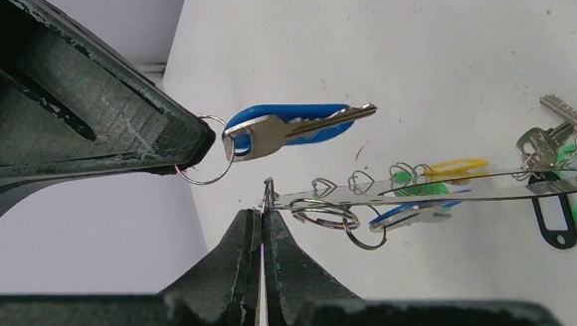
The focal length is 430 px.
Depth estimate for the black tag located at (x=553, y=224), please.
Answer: approximately 0.265 metres
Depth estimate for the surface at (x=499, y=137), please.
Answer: approximately 0.293 metres
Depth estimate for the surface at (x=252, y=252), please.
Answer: approximately 0.103 metres
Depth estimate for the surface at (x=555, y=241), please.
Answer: approximately 0.265 metres
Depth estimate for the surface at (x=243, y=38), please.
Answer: approximately 0.642 metres
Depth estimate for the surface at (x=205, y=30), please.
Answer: approximately 0.779 metres
